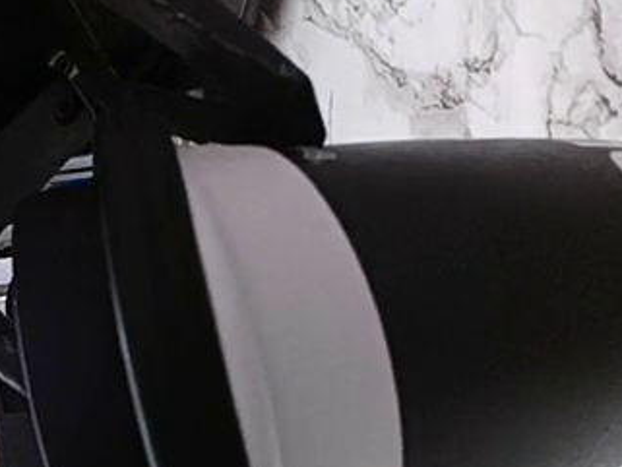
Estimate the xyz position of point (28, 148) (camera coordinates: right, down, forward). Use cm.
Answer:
(-6.8, -2.2, 15.1)

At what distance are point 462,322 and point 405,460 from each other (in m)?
0.018

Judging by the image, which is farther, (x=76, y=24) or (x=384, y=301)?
(x=76, y=24)

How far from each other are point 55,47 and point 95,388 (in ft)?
0.321

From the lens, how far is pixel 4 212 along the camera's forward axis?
153 mm

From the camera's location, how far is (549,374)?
0.086 meters

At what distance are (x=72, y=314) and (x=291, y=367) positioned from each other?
0.026 metres

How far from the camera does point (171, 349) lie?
0.219 feet

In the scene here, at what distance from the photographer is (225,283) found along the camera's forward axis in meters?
0.074

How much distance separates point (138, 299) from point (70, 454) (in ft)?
0.067

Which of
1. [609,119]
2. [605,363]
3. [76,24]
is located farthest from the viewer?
[609,119]

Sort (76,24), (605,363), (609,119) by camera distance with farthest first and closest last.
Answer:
(609,119) > (76,24) > (605,363)

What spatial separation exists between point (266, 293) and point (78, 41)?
0.086m

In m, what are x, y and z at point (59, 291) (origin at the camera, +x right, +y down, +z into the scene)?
(-0.030, 0.007, 0.075)

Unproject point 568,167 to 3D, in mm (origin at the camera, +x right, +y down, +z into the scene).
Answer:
(43, -12, 106)

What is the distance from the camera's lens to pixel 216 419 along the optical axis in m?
0.067

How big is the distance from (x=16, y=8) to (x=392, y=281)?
105mm

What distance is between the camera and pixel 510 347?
8.3 cm

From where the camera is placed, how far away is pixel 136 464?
70 millimetres

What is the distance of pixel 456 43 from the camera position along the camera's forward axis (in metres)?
0.198

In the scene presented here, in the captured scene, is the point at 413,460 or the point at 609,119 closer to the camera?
the point at 413,460

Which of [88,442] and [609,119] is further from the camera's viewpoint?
[609,119]

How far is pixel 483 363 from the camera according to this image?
0.082m
